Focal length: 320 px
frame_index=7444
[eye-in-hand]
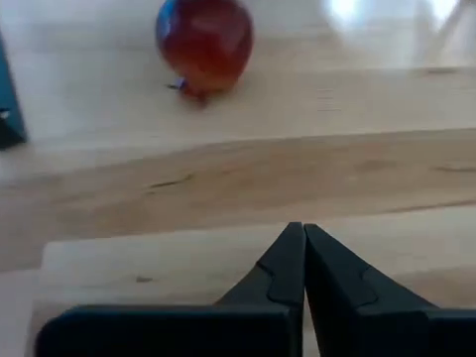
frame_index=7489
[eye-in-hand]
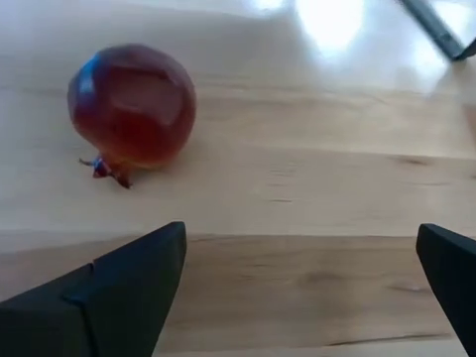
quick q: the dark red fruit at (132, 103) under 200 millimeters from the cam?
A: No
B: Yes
B

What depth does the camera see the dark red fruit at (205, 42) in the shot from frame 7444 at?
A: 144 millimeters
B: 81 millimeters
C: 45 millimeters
A

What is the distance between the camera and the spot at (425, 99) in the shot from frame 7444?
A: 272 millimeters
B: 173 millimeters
B

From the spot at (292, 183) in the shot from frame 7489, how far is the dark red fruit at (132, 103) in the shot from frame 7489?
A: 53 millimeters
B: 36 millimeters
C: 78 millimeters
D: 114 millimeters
C

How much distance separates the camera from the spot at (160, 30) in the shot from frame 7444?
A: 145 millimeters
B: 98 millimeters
A

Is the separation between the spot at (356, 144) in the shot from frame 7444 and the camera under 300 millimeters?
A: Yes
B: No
A

